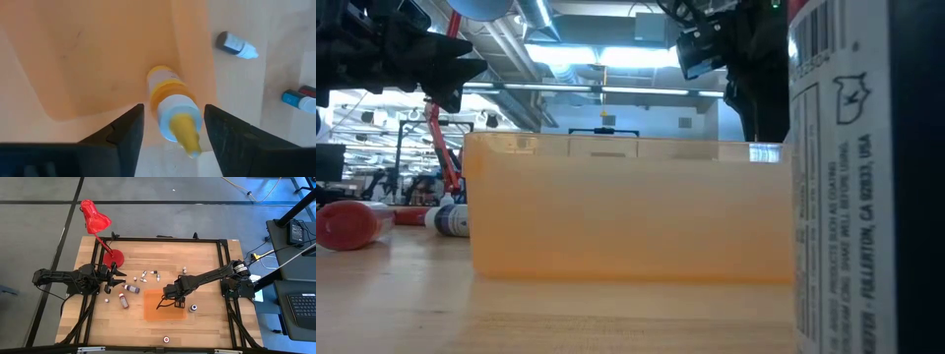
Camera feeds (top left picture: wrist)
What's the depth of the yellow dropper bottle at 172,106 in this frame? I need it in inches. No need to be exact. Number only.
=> 4
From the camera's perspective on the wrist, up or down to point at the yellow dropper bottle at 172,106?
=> up
